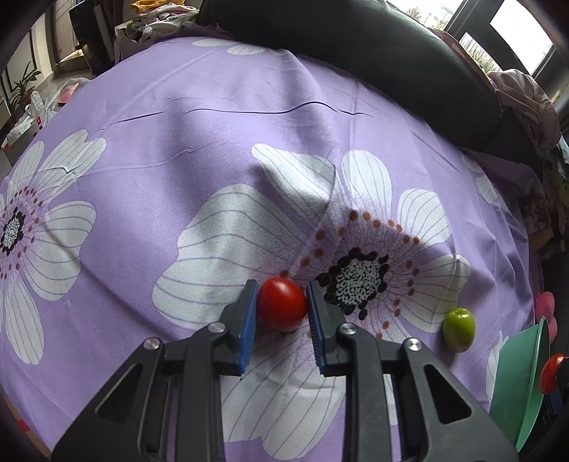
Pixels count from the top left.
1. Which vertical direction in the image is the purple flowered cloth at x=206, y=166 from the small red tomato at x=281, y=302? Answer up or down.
up
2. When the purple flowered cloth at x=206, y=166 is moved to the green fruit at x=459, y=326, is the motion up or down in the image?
down
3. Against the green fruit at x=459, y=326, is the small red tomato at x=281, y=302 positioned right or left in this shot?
left
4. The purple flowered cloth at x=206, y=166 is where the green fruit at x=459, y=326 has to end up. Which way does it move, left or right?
left
